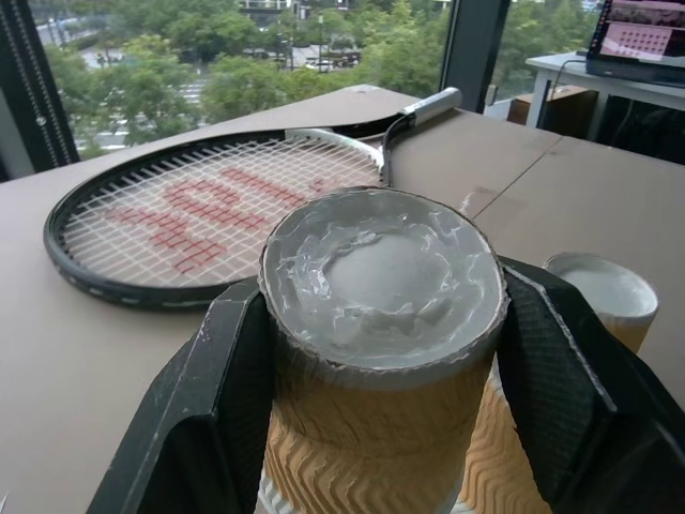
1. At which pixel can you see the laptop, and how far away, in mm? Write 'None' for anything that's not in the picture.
<642, 27>, 1184 millimeters
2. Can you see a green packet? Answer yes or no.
No
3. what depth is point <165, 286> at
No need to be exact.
Depth: 280 millimeters.
